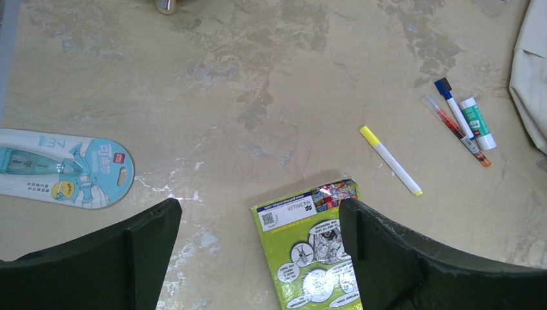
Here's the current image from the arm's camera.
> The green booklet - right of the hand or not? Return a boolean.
true
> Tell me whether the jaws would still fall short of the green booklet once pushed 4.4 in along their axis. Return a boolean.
false
